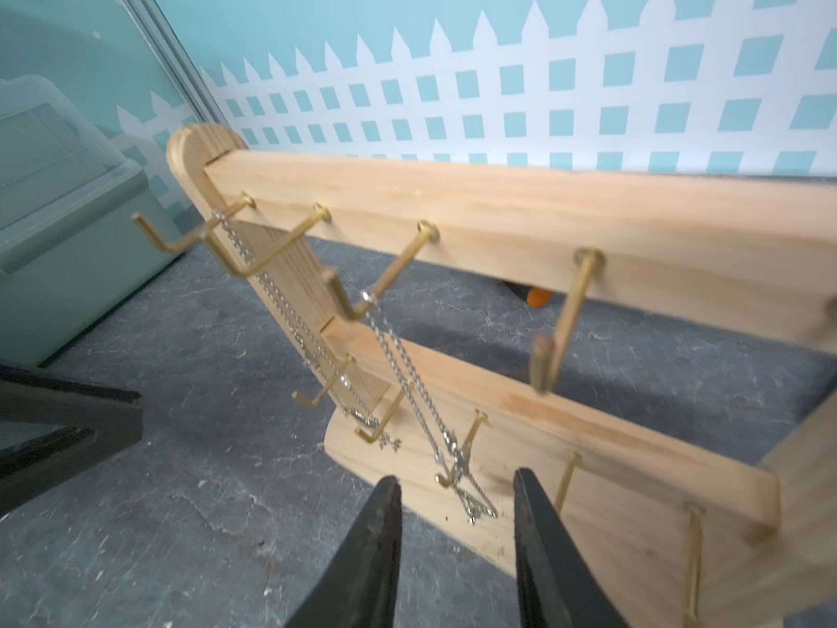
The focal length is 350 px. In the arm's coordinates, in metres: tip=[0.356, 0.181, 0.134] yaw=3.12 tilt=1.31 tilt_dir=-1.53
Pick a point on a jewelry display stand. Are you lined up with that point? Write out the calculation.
Jewelry display stand: at (504, 200)
Spot straight below the gripper: (507, 605)
Error right in the picture ≈ 0.023 m
Error up in the picture ≈ 0.036 m
Picture right, in the arm's axes = (cos(yaw), sin(yaw)) = (cos(3.12), sin(3.12)) = (-1.000, 0.022)
Picture up, in the arm's axes = (-sin(yaw), cos(yaw)) = (-0.022, -1.000)
Move = error right × picture right + error up × picture up = 0.023 × (-1.000, 0.022) + 0.036 × (-0.022, -1.000) = (-0.024, -0.035) m
Goal = tip + move = (0.356, 0.181) + (-0.024, -0.035) = (0.332, 0.146) m
Length of the move = √((-0.024)² + (-0.035)²) = 0.042 m
Lined up (within 0.02 m)? 0.042 ≥ 0.02, so no
